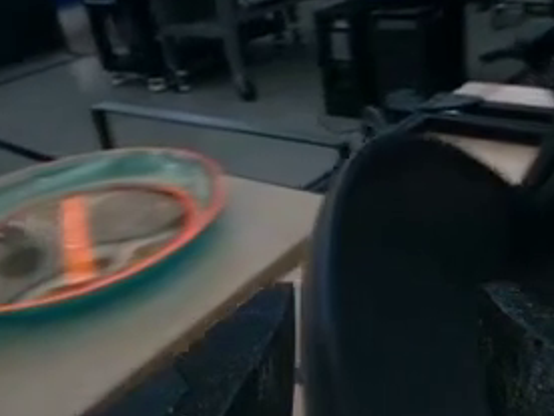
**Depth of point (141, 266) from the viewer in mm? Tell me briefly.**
It's 275 mm away.

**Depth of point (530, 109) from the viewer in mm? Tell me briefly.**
It's 755 mm away.

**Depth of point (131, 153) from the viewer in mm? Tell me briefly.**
It's 385 mm away.

